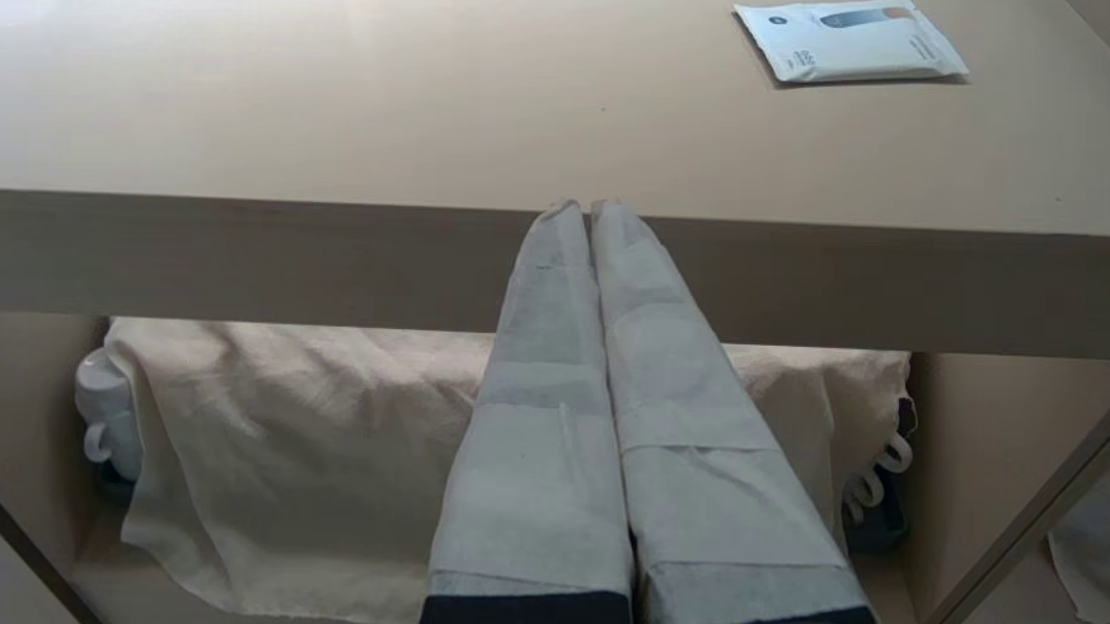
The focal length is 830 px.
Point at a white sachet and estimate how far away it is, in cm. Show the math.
Pixel: (847, 41)
Opposite edges: (758, 45), (944, 36)
Apparent span = √((944 - 758)² + (45 - 36)²) = 186 px
True span ≈ 12.0 cm
Distance = focal length · true span / apparent span = 830 · 12.0 / 186 = 53.5 cm
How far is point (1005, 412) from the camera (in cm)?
64.2
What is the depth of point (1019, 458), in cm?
62.4
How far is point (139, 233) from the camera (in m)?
0.439
